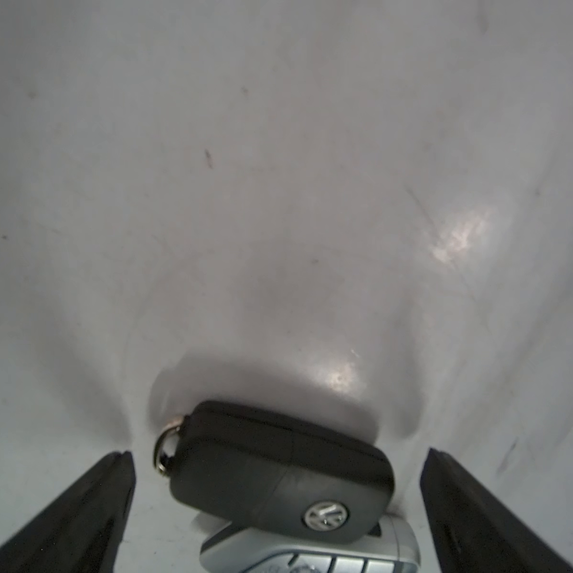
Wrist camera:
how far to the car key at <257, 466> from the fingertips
0.011 metres

